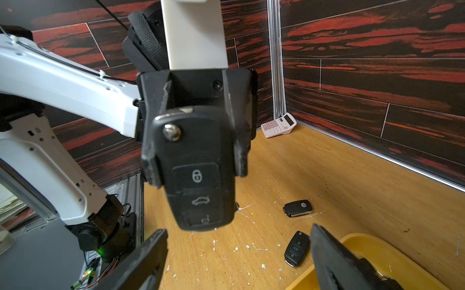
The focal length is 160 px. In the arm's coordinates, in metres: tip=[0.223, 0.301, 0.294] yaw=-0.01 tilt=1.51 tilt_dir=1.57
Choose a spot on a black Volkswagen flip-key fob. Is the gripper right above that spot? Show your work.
Black Volkswagen flip-key fob: at (198, 191)
Where the gripper would land: (236, 236)
Error right in the picture ≈ -0.012 m
Error up in the picture ≈ -0.002 m
Picture right, in the arm's axes = (cos(yaw), sin(yaw)) = (cos(-0.01), sin(-0.01)) = (1.000, -0.010)
Picture up, in the arm's axes = (-sin(yaw), cos(yaw)) = (0.010, 1.000)
Move = error right × picture right + error up × picture up = -0.012 × (1.000, -0.010) + (-0.002) × (0.010, 1.000) = (-0.012, -0.002) m
Goal = tip + move = (0.223, 0.301) + (-0.012, -0.002) = (0.211, 0.299) m
Length of the move = √((-0.012)² + (-0.002)²) = 0.012 m
Lined up (within 0.02 m)? 0.012 < 0.02, so yes
